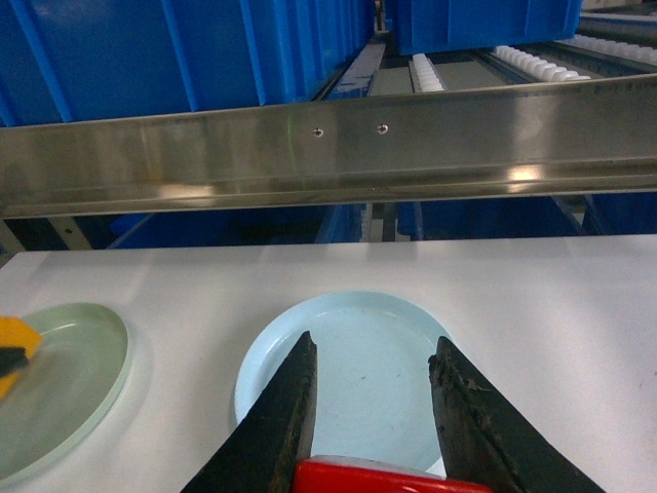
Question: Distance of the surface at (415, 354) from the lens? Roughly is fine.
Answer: 36 cm.

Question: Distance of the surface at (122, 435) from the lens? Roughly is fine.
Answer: 33 cm.

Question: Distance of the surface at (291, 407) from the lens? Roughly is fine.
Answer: 7 cm.

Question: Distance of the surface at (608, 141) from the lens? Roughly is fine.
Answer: 34 cm.

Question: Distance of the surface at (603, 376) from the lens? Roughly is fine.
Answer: 33 cm.

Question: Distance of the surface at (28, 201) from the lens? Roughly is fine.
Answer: 47 cm.

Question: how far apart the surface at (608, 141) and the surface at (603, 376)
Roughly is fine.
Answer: 19 cm.

